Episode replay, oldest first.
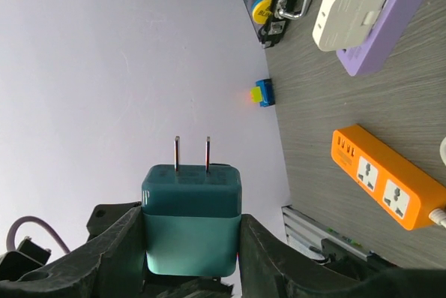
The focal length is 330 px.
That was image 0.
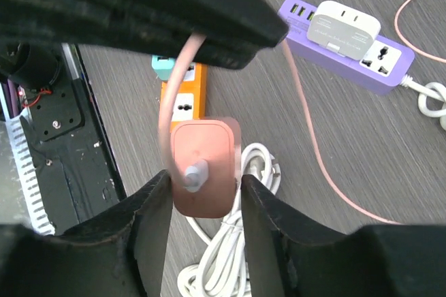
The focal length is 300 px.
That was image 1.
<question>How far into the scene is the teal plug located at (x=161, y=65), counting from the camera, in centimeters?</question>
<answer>31.4 centimeters</answer>
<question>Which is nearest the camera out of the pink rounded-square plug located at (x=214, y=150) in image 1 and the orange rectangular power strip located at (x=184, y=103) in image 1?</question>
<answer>the pink rounded-square plug</answer>
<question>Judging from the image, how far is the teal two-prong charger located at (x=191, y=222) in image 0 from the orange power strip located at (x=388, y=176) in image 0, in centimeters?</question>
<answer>30.3 centimeters</answer>
